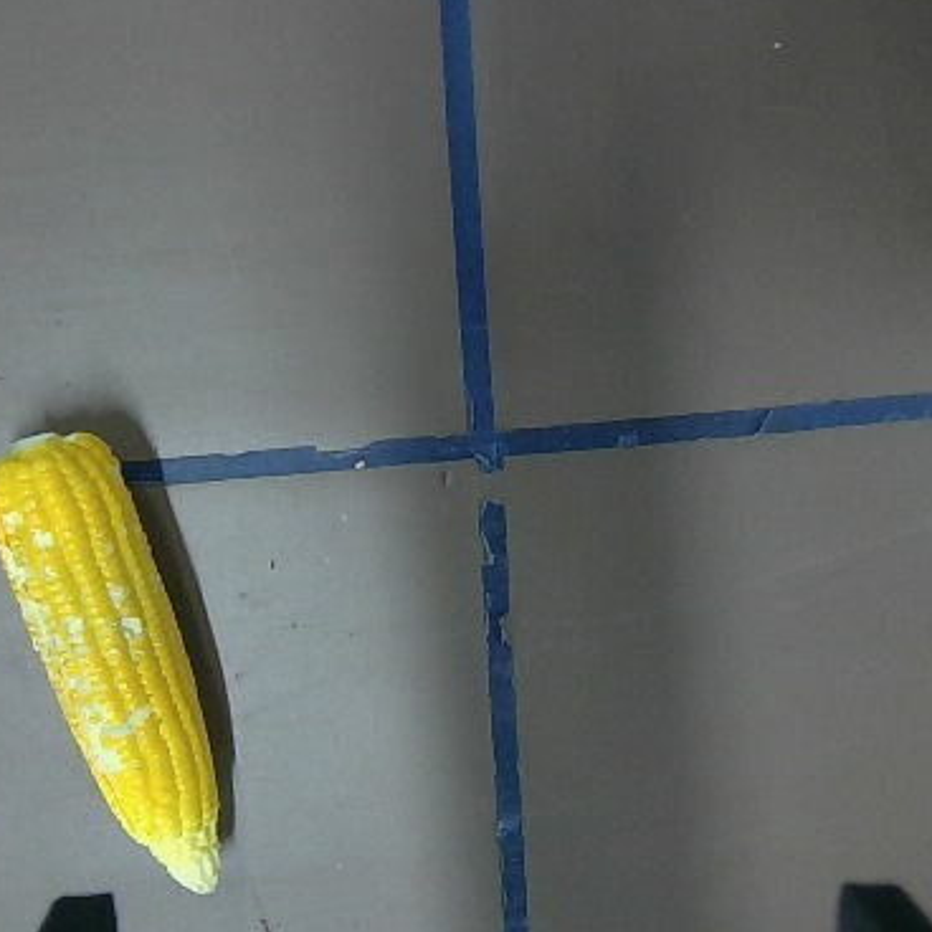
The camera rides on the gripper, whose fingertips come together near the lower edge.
**fingers to the corn near [105, 654] how far
(A) 490 millimetres
(B) 276 millimetres
(C) 156 millimetres
(D) 870 millimetres**
B

